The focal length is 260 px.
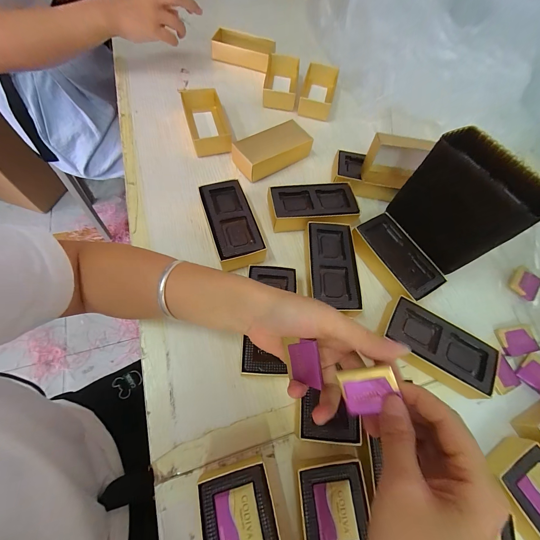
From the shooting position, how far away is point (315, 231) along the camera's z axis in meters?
0.326

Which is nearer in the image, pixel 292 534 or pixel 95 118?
pixel 292 534

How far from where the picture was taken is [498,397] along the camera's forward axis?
0.943 ft

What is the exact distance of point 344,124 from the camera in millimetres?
468

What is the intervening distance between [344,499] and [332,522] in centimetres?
1.8

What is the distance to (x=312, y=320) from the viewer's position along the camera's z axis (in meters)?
0.186

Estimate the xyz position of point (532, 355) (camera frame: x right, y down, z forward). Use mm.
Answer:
(300, 98, 301)

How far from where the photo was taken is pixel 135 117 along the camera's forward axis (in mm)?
430

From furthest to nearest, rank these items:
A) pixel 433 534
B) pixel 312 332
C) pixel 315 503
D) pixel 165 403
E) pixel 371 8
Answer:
pixel 371 8, pixel 165 403, pixel 315 503, pixel 312 332, pixel 433 534

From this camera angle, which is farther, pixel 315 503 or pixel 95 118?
pixel 95 118

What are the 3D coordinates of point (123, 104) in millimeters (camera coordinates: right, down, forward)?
(-248, -280, 443)

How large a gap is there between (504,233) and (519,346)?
0.140 metres

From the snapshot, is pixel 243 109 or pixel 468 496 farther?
pixel 243 109

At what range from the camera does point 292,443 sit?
25.1 centimetres

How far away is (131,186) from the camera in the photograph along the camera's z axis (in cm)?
37.1

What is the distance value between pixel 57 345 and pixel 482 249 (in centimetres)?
121.5

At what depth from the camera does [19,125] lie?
0.643 meters

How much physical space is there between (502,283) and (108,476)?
553 mm

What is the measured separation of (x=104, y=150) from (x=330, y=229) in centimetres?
68.3

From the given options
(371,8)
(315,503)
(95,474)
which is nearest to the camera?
(315,503)

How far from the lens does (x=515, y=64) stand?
374 mm

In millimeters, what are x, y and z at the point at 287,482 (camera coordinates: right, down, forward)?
(16, 192, 238)
